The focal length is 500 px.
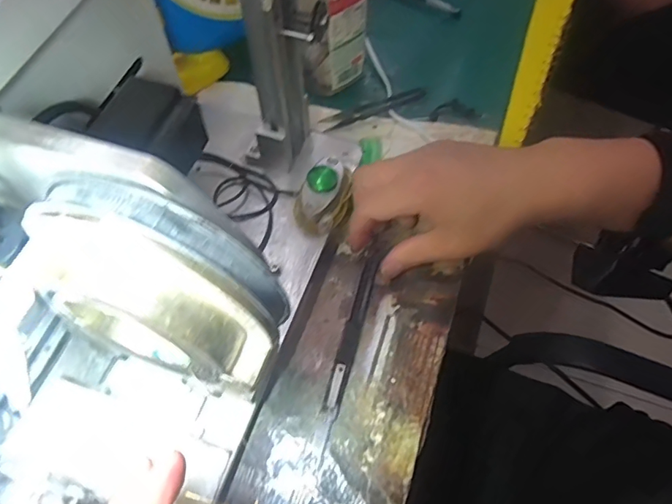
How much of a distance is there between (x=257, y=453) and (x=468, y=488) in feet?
0.970

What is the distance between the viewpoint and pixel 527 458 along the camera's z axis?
531 millimetres

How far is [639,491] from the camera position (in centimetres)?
50.0

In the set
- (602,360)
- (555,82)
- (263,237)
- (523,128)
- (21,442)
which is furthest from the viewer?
(555,82)

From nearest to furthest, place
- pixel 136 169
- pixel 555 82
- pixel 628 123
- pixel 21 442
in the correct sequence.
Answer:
pixel 136 169 → pixel 21 442 → pixel 628 123 → pixel 555 82

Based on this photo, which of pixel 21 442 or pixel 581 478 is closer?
pixel 21 442

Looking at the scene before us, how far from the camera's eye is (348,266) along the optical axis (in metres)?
0.395

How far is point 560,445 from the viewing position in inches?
20.94

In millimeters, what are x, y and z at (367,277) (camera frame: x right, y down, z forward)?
(23, 20, 385)

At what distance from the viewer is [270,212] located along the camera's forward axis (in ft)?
1.295

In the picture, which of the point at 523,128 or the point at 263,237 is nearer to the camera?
the point at 263,237

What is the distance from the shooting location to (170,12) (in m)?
0.421

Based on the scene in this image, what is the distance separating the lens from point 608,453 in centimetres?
52.2

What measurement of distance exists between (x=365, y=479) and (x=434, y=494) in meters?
0.243

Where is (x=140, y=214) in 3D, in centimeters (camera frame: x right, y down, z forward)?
(-7.2, -1.4, 17.9)

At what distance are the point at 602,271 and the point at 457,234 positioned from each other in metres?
0.103

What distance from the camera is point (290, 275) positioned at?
372 mm

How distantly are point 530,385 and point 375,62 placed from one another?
1.241 feet

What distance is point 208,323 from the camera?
0.635 feet

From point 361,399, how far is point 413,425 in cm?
3.8

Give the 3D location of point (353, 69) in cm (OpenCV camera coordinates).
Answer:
(1.5, -17.1, 47.5)

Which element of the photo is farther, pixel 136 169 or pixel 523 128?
pixel 523 128

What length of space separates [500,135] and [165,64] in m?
0.289
